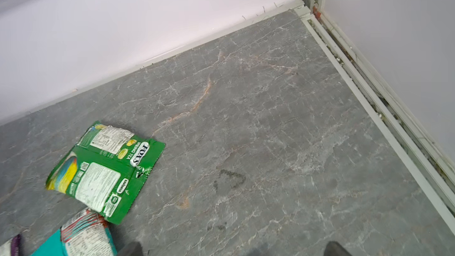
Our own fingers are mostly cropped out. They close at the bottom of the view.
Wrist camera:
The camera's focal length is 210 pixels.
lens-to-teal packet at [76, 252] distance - 28.6 cm.
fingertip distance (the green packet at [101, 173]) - 31.5 cm.
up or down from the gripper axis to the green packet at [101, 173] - Down.
